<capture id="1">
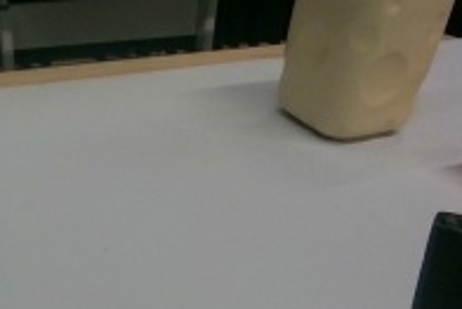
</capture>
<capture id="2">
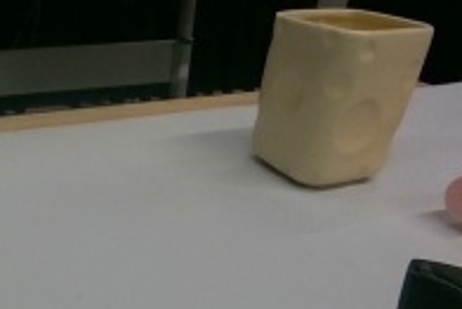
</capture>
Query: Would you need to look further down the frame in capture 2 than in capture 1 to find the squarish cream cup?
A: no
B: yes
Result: B
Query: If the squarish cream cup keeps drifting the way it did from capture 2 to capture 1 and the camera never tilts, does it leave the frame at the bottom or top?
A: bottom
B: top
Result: B
